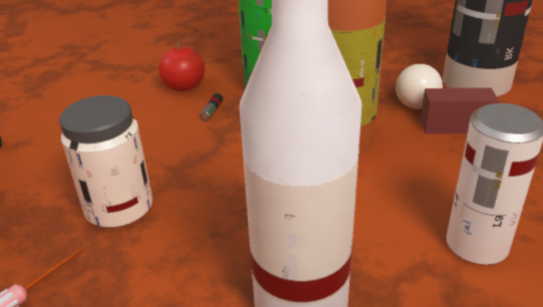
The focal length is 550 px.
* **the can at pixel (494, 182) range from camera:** 42.2 cm
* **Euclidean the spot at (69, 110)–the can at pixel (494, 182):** 36.3 cm
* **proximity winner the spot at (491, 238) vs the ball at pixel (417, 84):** The spot at (491, 238)
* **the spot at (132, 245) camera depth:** 50.9 cm
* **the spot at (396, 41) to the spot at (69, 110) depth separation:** 37.0 cm
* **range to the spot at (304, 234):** 35.6 cm
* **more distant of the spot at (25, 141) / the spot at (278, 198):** The spot at (25, 141)
